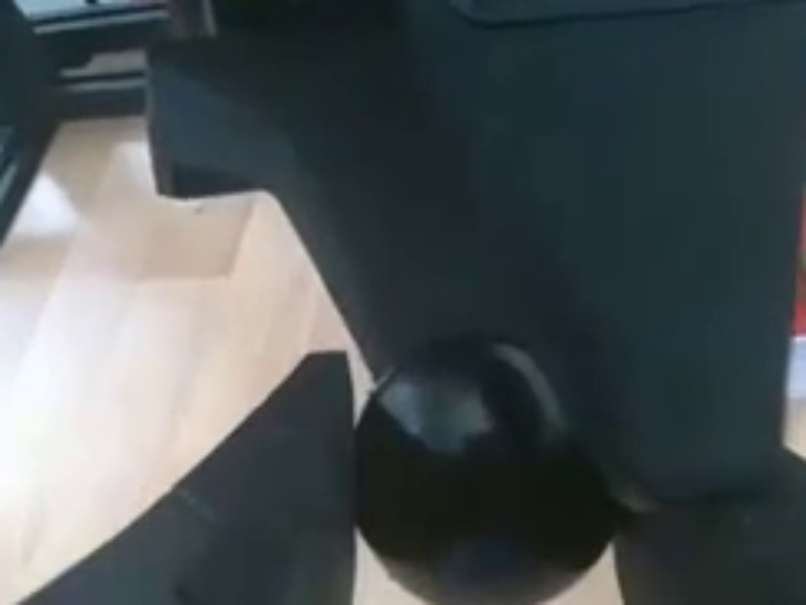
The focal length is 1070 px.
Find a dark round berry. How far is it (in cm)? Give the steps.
Position in the image: (480, 477)
Opposite edges: (398, 368), (545, 600)
Apparent size = sqrt((545 - 398)^2 + (600 - 368)^2) = 275 px
Actual size: about 2.3 cm
Distance from the camera = focal length * actual size / apparent size = 1070 * 2.3 / 275 = 8.9 cm
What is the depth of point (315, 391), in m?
0.10
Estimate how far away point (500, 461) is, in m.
0.09
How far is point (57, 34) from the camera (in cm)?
60.1
